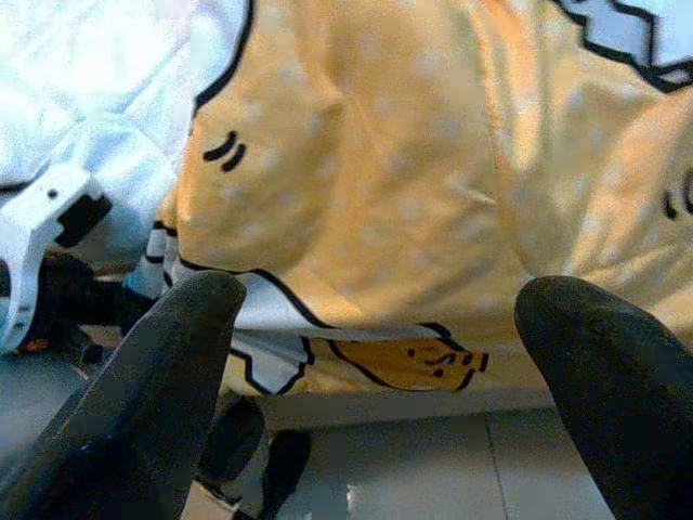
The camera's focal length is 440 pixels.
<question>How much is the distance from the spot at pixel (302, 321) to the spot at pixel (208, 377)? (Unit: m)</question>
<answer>0.187 metres</answer>
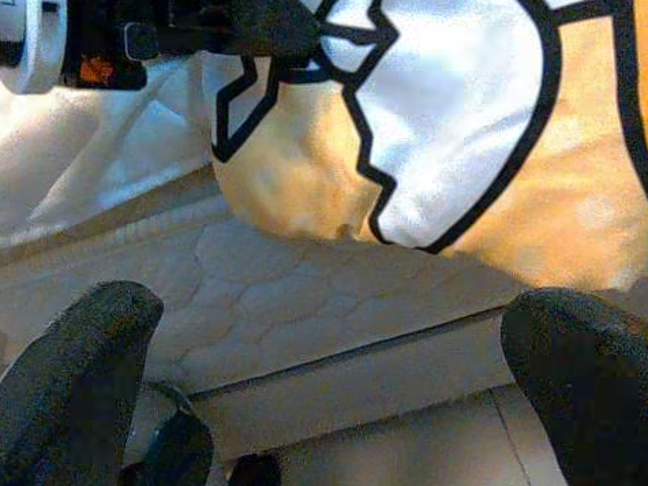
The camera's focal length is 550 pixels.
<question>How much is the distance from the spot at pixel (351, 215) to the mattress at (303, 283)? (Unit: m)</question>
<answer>0.121 metres</answer>
